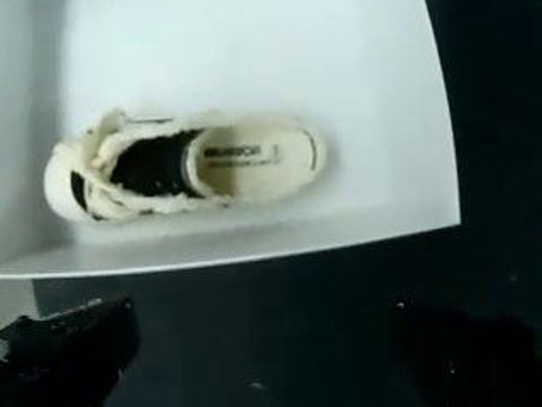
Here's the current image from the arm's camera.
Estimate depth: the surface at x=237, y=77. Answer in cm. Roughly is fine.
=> Depth: 33 cm.
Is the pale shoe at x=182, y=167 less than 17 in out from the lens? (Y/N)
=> Y
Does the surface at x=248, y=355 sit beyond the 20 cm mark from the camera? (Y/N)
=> Y
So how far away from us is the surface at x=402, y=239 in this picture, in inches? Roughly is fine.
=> Roughly 14 in from the viewpoint.
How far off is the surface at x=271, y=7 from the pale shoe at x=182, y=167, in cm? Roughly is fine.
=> 19 cm or so.
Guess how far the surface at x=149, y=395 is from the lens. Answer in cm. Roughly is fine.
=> I'd say 36 cm.
